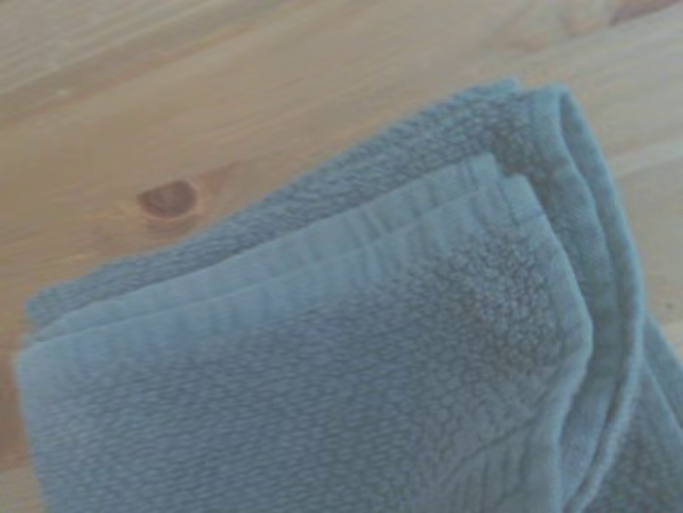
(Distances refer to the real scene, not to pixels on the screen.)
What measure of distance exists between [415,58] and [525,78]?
3.7 cm

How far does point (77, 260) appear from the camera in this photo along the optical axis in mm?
247

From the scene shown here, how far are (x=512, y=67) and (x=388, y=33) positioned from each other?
0.144ft

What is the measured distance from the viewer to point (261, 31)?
239 mm

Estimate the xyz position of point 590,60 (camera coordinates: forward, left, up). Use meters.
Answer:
(0.207, -0.079, 0.063)

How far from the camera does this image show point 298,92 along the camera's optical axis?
0.232 metres

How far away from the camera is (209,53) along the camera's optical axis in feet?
0.798

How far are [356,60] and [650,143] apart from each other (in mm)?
98

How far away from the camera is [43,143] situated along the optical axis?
0.258 m

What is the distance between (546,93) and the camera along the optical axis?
0.203 m

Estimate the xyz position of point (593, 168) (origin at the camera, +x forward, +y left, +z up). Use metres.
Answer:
(0.201, -0.077, 0.028)

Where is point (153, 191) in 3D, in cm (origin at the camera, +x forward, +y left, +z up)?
(24.2, 6.9, 2.5)

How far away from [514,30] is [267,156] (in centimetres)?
9.2

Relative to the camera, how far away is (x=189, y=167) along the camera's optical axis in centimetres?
24.0

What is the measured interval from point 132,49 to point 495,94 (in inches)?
5.44

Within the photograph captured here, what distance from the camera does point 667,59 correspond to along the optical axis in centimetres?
20.1

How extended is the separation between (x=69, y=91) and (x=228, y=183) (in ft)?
0.259

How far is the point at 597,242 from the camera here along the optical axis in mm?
203
